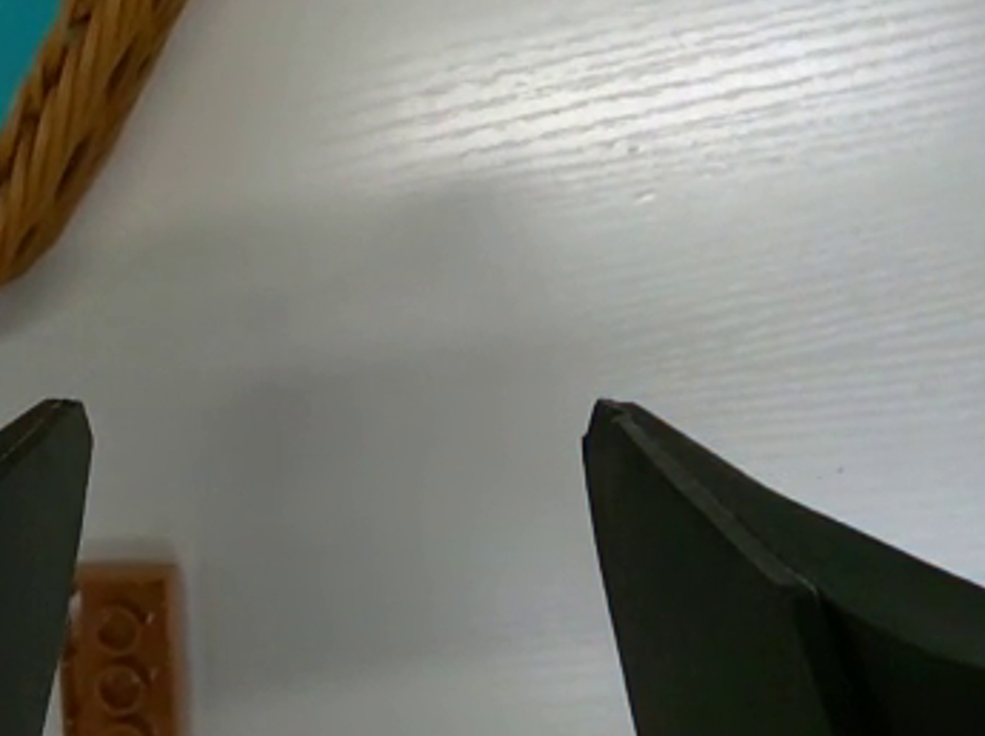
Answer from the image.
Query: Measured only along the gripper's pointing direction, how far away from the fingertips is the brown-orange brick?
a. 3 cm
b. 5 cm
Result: a
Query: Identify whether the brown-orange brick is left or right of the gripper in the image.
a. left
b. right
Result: a
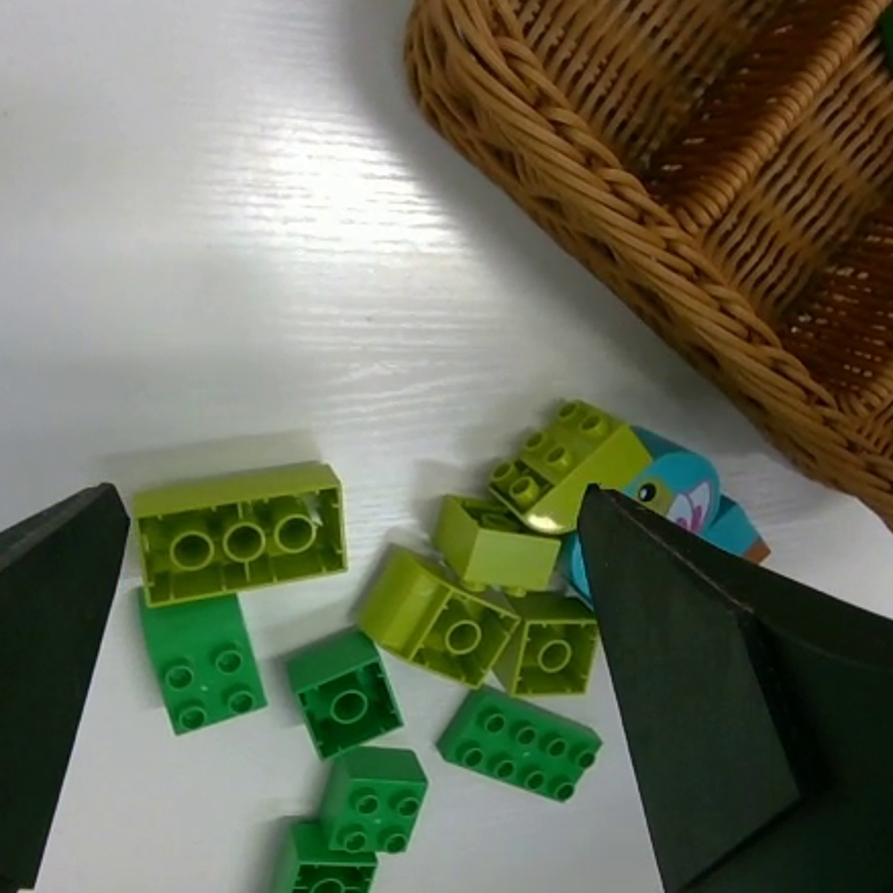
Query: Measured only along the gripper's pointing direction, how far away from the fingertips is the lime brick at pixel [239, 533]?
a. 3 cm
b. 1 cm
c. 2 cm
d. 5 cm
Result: d
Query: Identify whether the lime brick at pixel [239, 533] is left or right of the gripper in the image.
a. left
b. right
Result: a
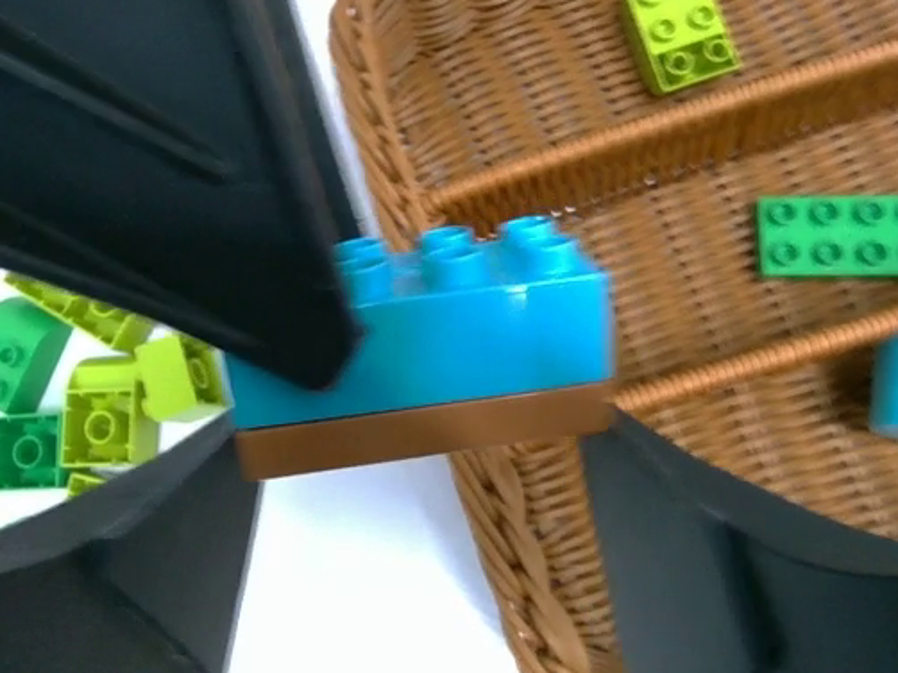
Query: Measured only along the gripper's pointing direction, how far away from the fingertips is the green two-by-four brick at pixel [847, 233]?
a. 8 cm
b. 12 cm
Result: b
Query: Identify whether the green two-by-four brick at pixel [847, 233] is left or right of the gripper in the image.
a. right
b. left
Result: a
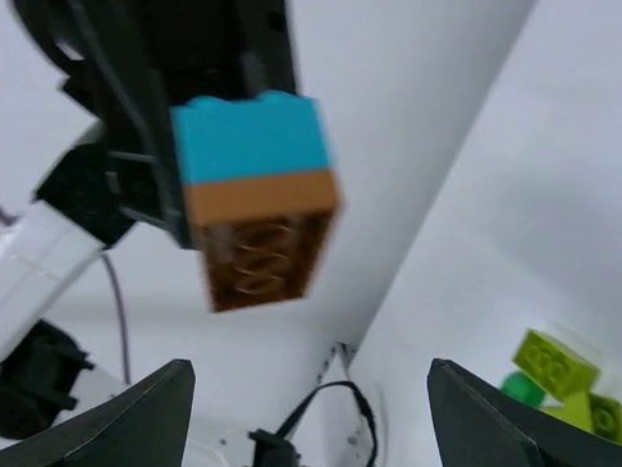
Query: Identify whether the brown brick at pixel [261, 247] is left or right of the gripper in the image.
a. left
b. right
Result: a
